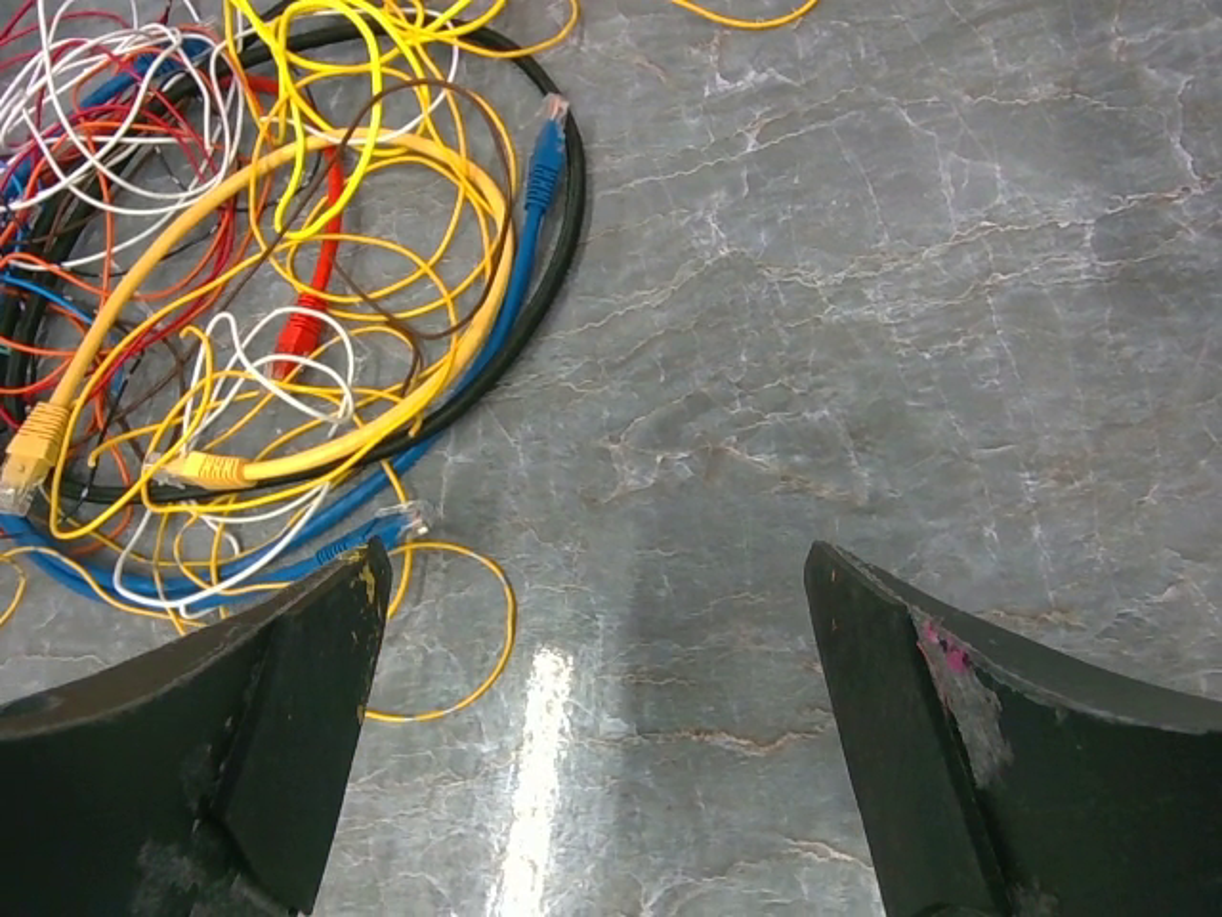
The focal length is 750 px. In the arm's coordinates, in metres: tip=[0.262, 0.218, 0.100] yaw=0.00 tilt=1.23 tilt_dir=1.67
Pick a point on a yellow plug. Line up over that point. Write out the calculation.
Yellow plug: at (31, 449)
Spot straight below the gripper: (674, 623)
Error right in the picture ~ -0.231 m
Error up in the picture ~ 0.068 m
Picture right, in the arm's axes = (cos(yaw), sin(yaw)) = (cos(0.00), sin(0.00)) = (1.000, 0.000)
Picture up, in the arm's axes = (-sin(yaw), cos(yaw)) = (0.000, 1.000)
Move = error right * picture right + error up * picture up = -0.231 * (1.000, 0.000) + 0.068 * (0.000, 1.000) = (-0.231, 0.068) m
Target = tip + move = (0.262, 0.218) + (-0.231, 0.068) = (0.031, 0.286) m
Length of the move = sqrt((-0.231)**2 + 0.068**2) = 0.241 m
Already lined up (within 0.02 m)? 0.241 >= 0.02, so no
